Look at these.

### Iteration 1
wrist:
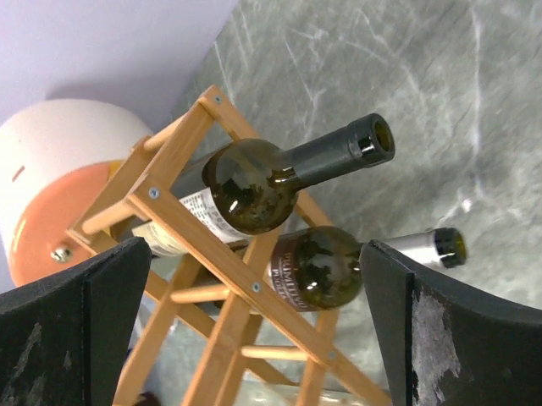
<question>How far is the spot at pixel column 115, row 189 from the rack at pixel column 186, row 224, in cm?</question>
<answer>11.7</answer>
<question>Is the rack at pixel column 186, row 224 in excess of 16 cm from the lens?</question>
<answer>yes</answer>
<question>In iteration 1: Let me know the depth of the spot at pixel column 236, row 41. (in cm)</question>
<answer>49.7</answer>

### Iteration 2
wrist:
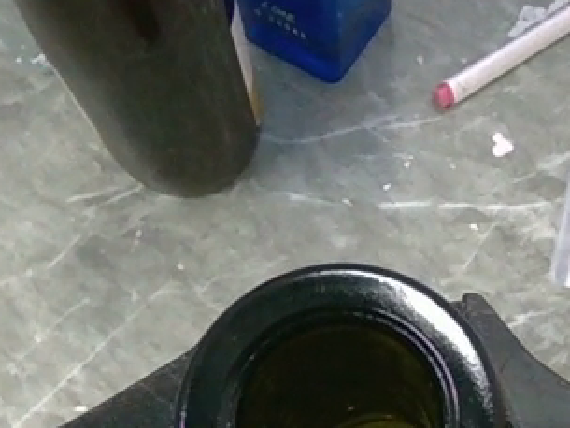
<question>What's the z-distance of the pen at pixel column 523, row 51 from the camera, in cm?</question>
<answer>40.5</answer>
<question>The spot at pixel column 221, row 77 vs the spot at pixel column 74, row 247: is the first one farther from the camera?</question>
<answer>no</answer>
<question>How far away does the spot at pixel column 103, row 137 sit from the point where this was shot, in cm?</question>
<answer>35.9</answer>

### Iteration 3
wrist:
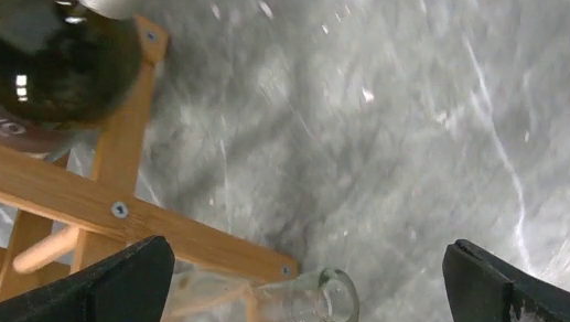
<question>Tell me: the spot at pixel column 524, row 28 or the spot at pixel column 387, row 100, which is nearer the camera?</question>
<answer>spot at pixel column 524, row 28</answer>
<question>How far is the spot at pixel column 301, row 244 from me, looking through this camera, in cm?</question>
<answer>28.5</answer>

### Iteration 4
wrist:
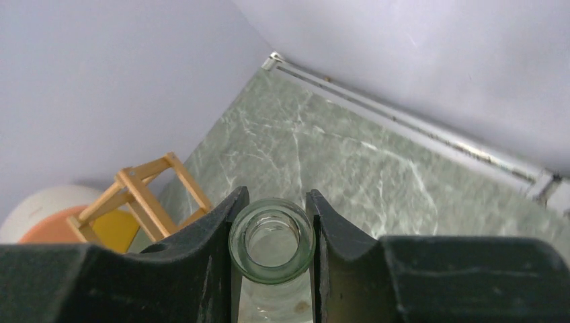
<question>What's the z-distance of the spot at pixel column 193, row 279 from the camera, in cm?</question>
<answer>6.5</answer>

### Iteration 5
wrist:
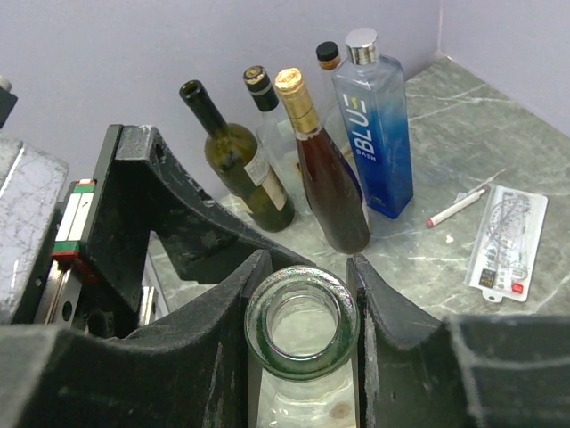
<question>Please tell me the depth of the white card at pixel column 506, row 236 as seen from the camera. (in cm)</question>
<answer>53.3</answer>
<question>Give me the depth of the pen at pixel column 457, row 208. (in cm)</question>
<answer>57.9</answer>
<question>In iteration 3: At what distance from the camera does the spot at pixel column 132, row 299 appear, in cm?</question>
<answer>12.2</answer>
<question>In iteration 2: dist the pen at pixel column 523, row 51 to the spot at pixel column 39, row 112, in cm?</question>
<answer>24.7</answer>
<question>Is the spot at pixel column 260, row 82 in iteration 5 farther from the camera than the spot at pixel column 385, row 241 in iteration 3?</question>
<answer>yes</answer>
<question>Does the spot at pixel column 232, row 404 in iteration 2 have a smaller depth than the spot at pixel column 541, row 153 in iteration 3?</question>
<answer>yes</answer>
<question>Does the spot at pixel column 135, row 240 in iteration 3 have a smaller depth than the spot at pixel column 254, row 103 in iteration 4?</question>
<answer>yes</answer>
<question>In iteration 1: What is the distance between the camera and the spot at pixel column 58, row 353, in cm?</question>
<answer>8.6</answer>
